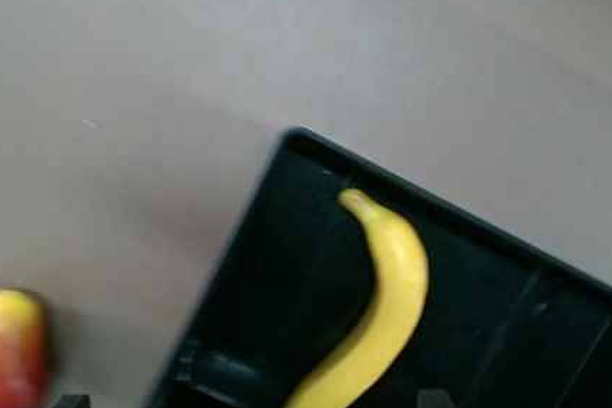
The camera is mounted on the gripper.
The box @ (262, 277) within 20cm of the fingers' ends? No.
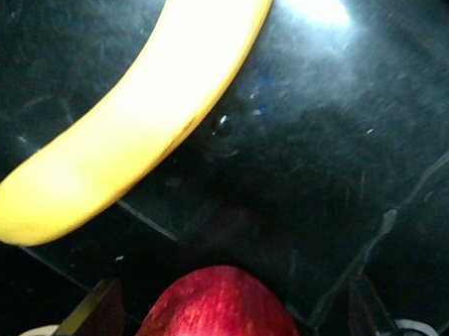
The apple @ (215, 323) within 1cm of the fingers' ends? No.
